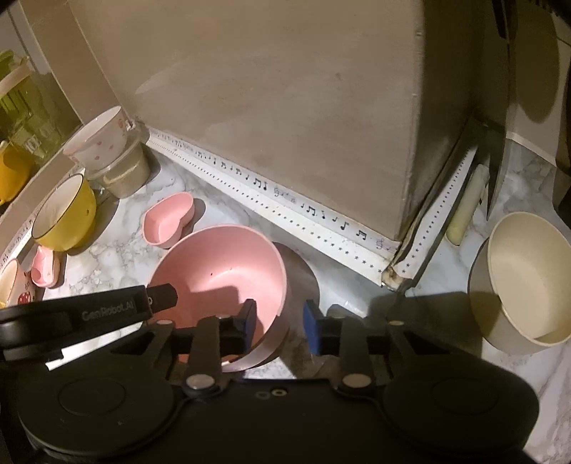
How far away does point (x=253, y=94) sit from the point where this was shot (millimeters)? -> 136 millimeters
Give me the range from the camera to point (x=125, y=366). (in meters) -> 0.056 meters
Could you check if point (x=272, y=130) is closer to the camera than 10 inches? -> Yes
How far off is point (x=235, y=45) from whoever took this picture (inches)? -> 4.4 inches
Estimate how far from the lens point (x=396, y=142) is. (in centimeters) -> 9.7 centimeters
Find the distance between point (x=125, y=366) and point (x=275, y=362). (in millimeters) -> 158 millimeters
